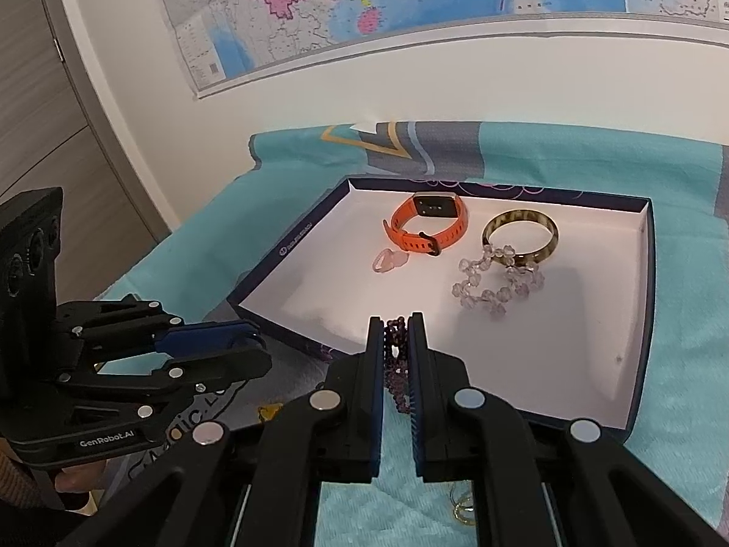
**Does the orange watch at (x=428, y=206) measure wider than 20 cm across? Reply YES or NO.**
NO.

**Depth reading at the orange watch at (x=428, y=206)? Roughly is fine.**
The camera's distance to the orange watch at (x=428, y=206) comes out to 34 cm.

